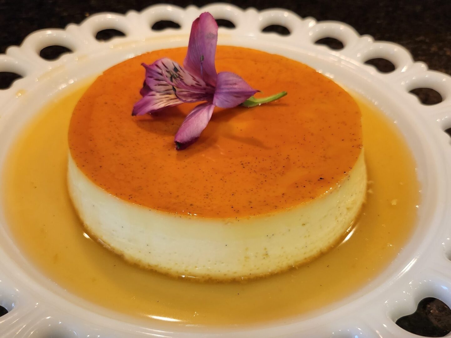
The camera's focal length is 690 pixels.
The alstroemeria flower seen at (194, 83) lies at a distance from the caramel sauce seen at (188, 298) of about 4.1 inches.
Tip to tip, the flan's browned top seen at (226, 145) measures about 5.4 inches.
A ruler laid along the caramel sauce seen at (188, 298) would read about 7.4 inches.
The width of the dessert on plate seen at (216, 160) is 5.5 inches.
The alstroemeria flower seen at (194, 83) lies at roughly 13.3 inches from the camera.
